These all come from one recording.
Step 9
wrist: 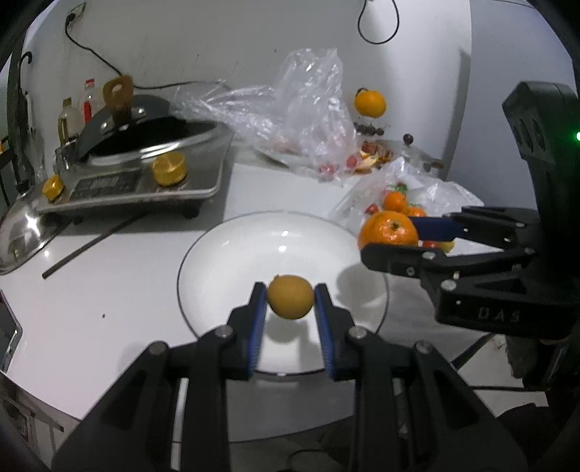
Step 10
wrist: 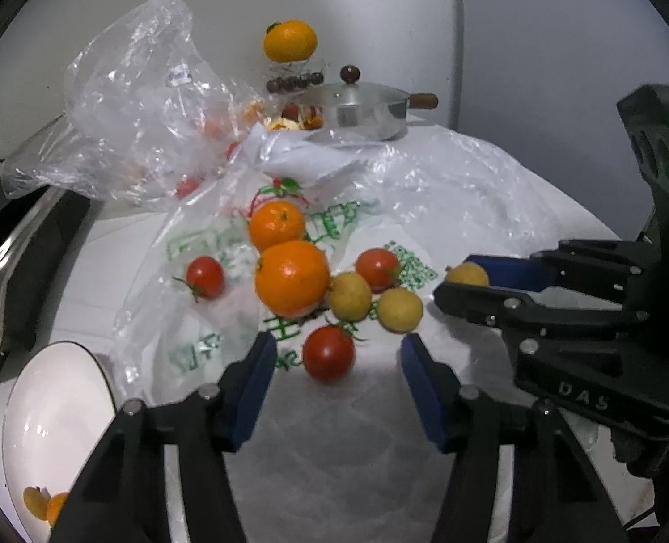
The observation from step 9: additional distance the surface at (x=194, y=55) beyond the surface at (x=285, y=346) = 0.291 meters
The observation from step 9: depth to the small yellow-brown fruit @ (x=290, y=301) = 0.107 meters
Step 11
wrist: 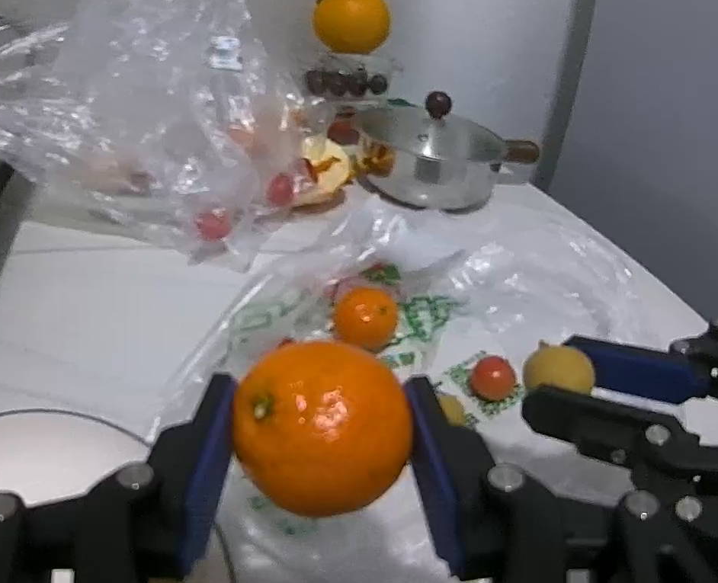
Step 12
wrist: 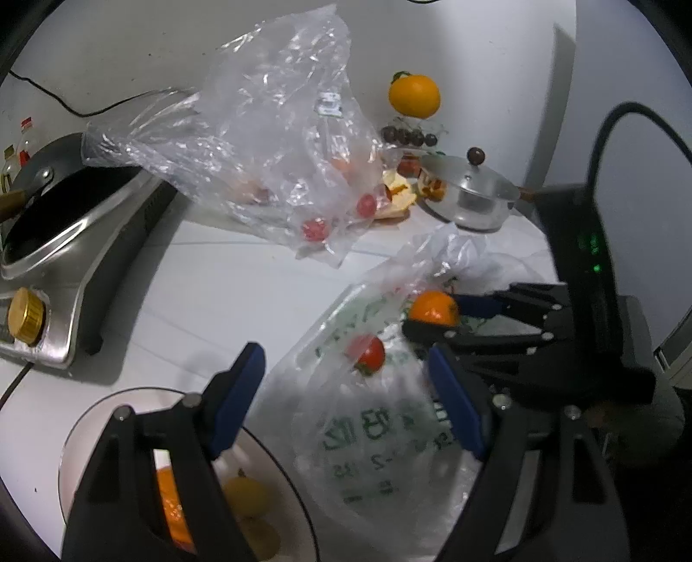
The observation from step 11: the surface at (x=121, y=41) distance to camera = 0.251 meters
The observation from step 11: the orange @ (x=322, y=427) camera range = 0.096 meters
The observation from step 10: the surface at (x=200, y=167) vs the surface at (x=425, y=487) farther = the surface at (x=200, y=167)
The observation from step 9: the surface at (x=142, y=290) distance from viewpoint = 0.180 meters
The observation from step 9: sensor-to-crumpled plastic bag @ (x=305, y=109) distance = 0.353 meters
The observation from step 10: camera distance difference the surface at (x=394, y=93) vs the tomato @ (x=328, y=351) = 0.207 meters
